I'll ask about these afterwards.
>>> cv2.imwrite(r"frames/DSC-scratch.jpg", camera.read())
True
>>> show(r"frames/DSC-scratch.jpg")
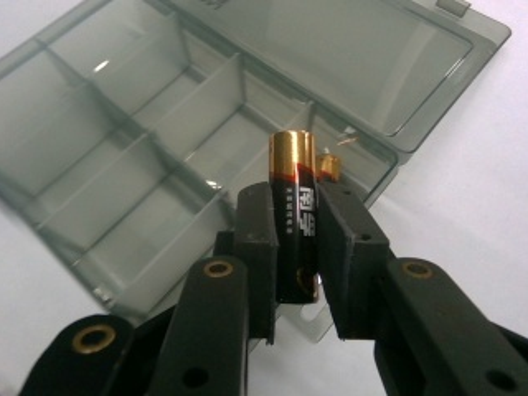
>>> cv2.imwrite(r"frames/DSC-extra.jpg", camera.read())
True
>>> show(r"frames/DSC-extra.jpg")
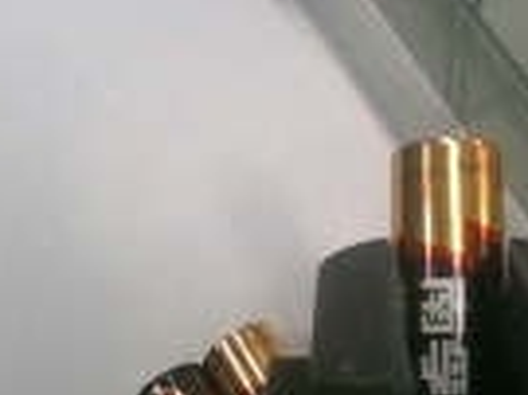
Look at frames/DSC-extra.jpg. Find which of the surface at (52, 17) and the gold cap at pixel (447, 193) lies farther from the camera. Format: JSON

{"value": "surface at (52, 17)"}

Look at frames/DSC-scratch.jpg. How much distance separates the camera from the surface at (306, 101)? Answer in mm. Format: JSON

{"value_mm": 180}

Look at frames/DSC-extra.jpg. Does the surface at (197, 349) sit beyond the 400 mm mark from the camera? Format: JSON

{"value": false}

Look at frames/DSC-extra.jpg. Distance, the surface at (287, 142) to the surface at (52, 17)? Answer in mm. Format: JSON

{"value_mm": 65}

